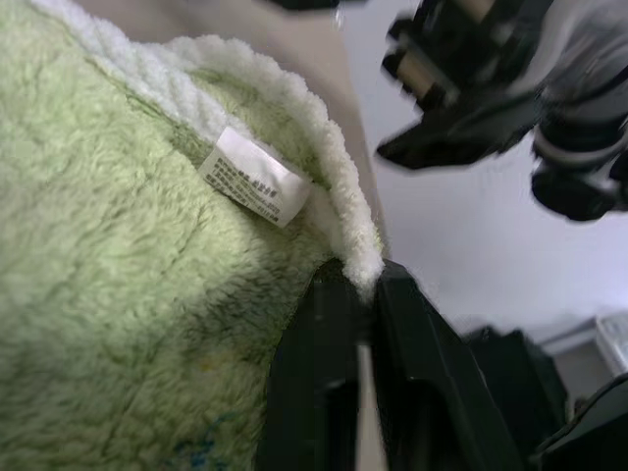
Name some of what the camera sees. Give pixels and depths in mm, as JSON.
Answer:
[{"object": "small white printed label", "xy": [254, 177], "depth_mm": 91}]

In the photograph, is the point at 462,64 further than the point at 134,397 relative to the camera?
Yes

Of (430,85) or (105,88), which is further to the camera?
(430,85)

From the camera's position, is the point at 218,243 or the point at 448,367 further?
the point at 218,243

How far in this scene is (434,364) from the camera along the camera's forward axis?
6.2 centimetres

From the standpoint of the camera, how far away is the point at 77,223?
68mm

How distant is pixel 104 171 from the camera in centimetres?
7.5

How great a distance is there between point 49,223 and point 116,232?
1.1cm

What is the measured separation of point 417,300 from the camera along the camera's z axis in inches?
2.84

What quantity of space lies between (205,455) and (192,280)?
0.106 ft

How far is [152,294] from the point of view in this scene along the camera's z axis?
2.85 inches

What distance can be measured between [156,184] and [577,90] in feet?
0.810

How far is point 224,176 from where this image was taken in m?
0.090

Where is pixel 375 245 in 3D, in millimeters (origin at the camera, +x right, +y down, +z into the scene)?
(13, 2, 83)

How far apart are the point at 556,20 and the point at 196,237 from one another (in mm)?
152

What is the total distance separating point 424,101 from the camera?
0.549 feet

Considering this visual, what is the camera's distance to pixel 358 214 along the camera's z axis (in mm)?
86

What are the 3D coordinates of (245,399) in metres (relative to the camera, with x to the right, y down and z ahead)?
(-0.013, 0.031, 0.073)
